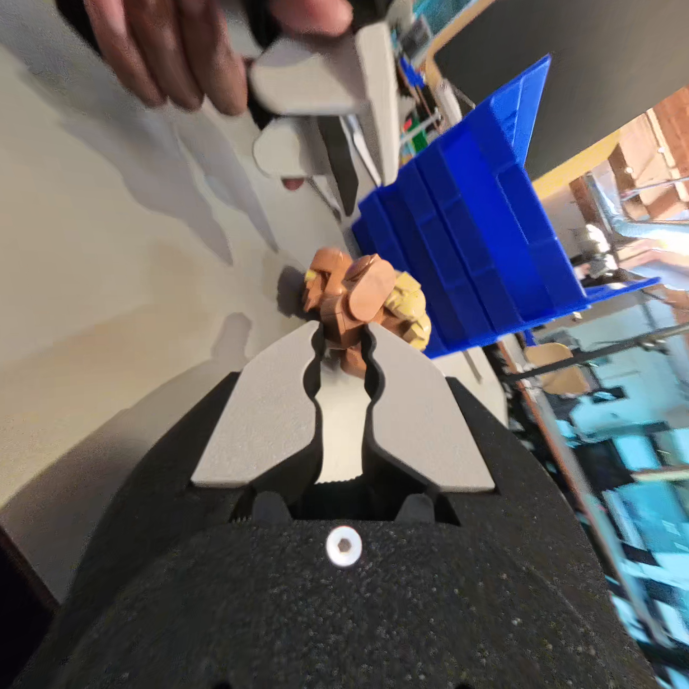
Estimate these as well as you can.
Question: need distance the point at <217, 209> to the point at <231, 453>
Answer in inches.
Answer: Approximately 7.3 inches

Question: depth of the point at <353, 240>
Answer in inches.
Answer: Approximately 14.3 inches

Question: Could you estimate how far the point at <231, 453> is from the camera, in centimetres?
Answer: Approximately 6.9 centimetres

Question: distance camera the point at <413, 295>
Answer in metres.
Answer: Approximately 0.210 metres

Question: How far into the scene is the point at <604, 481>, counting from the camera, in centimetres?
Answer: Approximately 252.1 centimetres

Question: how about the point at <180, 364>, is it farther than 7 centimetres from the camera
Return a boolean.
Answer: True

